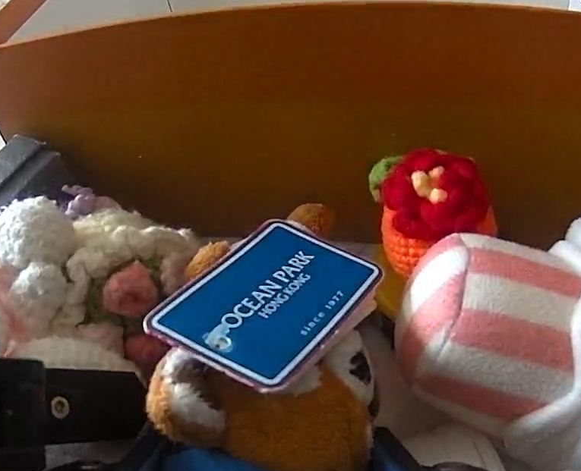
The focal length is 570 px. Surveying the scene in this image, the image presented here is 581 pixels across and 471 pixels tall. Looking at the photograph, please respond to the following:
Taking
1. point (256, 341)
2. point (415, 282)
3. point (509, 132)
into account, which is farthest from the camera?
point (509, 132)

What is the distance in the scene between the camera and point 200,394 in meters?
0.121

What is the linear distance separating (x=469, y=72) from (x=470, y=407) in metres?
0.107

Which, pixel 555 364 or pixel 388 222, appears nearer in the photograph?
pixel 555 364

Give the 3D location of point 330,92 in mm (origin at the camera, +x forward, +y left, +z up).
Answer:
(195, -14, 50)

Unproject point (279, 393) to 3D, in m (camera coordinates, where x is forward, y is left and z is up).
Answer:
(0.125, 0.002, -0.035)

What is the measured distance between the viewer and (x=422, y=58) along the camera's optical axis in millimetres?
178

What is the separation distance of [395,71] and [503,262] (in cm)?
7.5

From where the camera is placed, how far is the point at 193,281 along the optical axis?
0.484 feet

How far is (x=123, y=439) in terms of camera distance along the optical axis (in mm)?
126

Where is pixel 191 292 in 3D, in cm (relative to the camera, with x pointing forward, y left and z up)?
(14.4, 2.5, -1.4)

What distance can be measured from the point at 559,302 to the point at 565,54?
82mm

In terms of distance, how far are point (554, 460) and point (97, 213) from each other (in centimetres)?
17.0

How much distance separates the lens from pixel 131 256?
17.7cm

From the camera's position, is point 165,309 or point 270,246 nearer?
point 165,309

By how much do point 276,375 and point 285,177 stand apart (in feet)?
0.403

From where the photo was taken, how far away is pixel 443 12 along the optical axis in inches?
6.50

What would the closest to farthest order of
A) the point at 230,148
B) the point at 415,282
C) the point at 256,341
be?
the point at 256,341 → the point at 415,282 → the point at 230,148

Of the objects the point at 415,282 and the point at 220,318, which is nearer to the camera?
the point at 220,318

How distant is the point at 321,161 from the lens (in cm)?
22.1

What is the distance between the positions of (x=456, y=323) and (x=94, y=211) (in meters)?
0.133

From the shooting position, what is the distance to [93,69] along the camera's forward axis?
0.196m

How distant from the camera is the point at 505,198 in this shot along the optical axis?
8.55 inches
